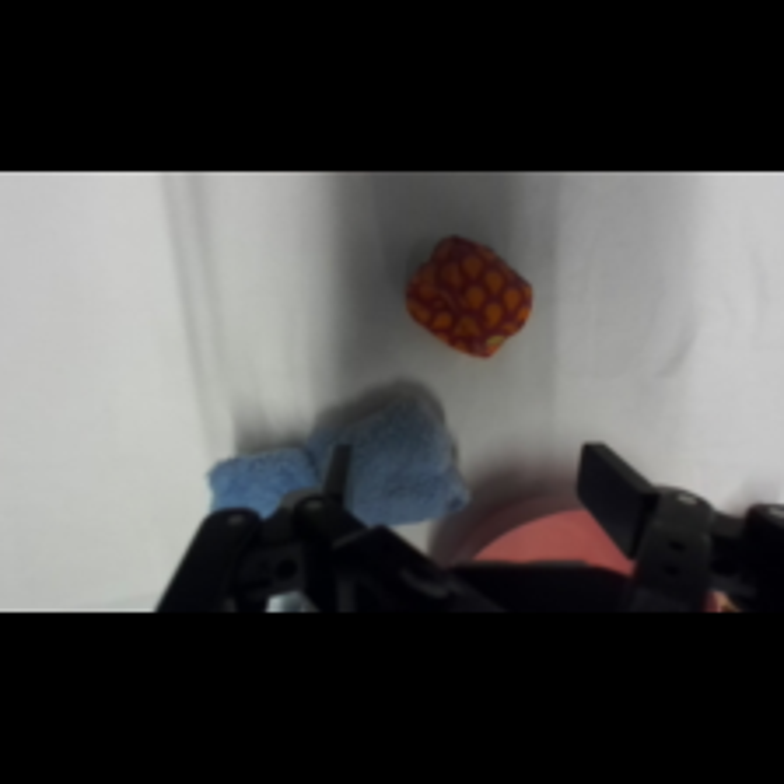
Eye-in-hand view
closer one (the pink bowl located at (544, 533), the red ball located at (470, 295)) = red ball
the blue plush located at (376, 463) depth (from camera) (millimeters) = 254
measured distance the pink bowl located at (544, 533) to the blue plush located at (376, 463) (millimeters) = 148
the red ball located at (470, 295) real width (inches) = 2.5
